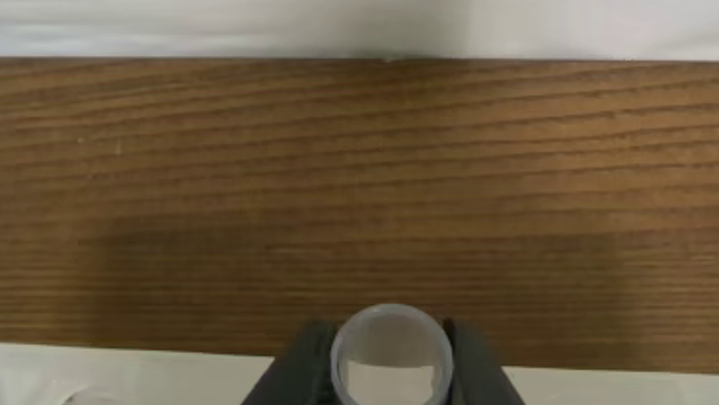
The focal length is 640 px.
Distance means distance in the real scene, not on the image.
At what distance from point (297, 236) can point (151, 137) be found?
7.6 centimetres

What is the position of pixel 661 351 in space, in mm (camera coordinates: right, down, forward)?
(100, 49, 209)

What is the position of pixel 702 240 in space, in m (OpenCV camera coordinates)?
(0.123, 0.014, 0.224)

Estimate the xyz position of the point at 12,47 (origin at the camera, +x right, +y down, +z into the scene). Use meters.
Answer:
(-0.151, -0.068, 0.279)

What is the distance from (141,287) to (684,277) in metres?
0.192

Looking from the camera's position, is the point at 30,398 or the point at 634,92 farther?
the point at 634,92

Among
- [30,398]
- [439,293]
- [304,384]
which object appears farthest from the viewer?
[439,293]

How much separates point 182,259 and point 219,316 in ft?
0.086

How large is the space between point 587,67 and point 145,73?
0.614 ft

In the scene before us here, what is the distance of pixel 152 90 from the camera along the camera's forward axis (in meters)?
0.269

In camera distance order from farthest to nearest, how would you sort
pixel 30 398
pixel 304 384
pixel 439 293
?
pixel 439 293 → pixel 30 398 → pixel 304 384

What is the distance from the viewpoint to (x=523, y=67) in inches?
10.28

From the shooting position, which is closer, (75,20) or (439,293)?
(439,293)

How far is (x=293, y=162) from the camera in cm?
24.9

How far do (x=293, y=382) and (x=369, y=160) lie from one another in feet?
0.561

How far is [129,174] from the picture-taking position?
25.2 centimetres

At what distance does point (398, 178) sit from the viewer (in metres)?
0.243

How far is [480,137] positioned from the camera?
0.815 ft

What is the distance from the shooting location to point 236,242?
0.237m

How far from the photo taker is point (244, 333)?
0.222 m

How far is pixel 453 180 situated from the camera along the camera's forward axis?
0.241 metres

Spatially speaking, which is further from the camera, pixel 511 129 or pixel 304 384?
pixel 511 129

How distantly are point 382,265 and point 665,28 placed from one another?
0.474 feet
